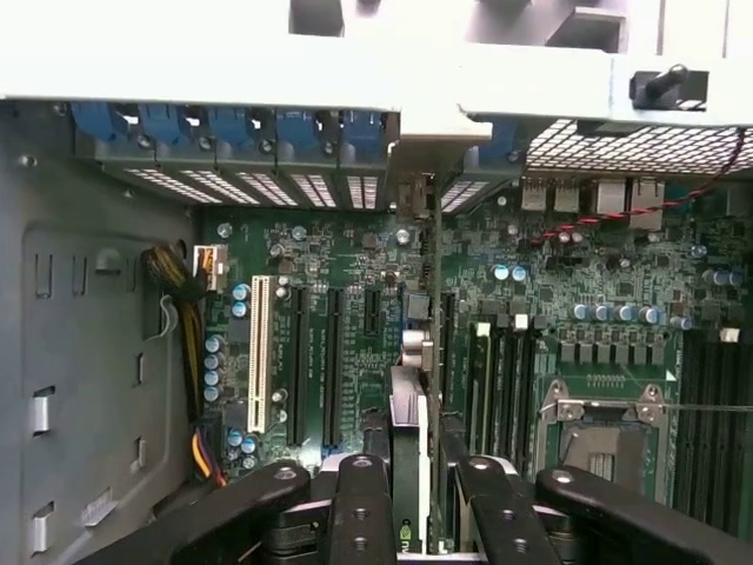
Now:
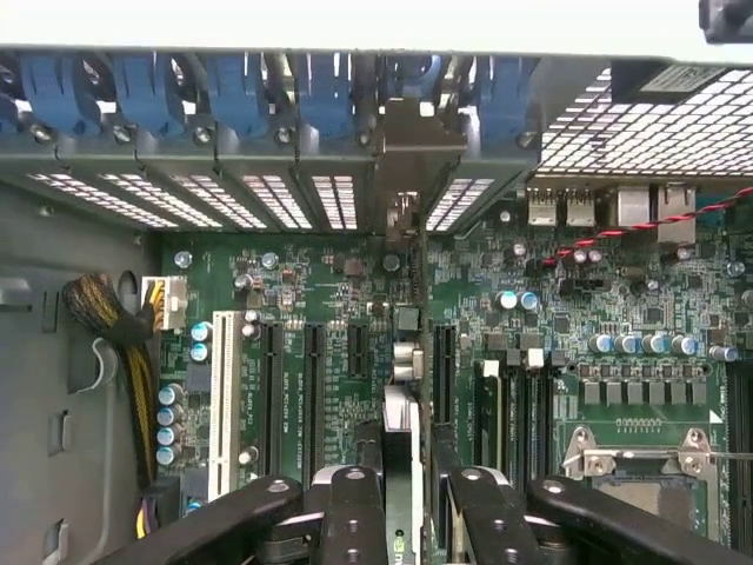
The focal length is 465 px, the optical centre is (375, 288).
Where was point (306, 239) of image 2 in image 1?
[330, 215]
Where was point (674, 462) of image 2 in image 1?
[633, 411]
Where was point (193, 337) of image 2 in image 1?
[234, 296]
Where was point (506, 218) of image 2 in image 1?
[503, 202]
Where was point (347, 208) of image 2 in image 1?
[369, 193]
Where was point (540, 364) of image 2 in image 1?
[525, 327]
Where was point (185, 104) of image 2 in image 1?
[254, 122]
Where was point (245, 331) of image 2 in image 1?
[278, 292]
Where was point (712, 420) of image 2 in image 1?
[668, 378]
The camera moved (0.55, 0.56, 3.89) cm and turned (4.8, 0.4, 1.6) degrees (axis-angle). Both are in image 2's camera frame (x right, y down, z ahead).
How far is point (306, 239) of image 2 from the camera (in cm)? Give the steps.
Same point in image 1: (330, 215)
Lens distortion: small
Corrected for the turn = (330, 215) rotated by (-4.8, -0.4, -1.6) degrees = (326, 256)
Parallax in x = 326 - 306 = 20 px
Pixels from centre = 326 - 375 = -49 px
Depth = (focal length * move right - pixels from centre * move ahead) / parallax = (465 * 0.55 - (-49) * 3.89) / 20 = (255.75 - (-190.61)) / 20 = 446.36 / 20 = 22.3 cm
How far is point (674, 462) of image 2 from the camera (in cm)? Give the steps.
Same point in image 1: (633, 411)
Lens distortion: small
Corrected for the turn = (633, 411) rotated by (-4.8, -0.4, -1.6) degrees = (639, 446)
Parallax in x = 639 - 674 = -35 px
Pixels from centre = 639 - 375 = 264 px
Depth = (focal length * move right - pixels from centre * move ahead) / parallax = (465 * 0.55 - 264 * 3.89) / (-35) = (255.75 - 1026.96) / (-35) = -771.21 / (-35) = 22.0 cm
